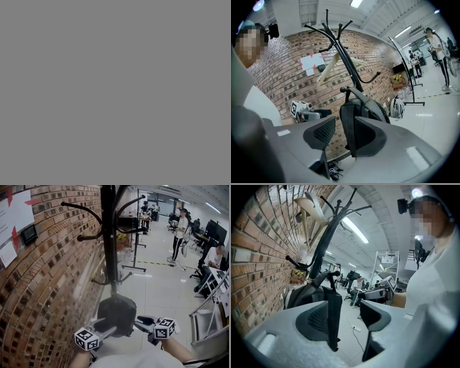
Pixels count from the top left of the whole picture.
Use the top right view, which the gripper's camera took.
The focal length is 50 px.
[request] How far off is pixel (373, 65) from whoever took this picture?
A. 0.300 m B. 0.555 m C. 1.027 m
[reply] C
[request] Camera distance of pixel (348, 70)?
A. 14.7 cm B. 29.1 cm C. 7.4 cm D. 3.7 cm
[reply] B
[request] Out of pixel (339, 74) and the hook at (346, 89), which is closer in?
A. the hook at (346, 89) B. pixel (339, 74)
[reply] A
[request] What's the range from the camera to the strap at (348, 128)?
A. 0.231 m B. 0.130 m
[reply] A
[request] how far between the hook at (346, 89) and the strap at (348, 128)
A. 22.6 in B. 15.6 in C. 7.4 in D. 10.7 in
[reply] C
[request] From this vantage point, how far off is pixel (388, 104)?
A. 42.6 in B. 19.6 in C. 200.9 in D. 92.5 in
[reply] A
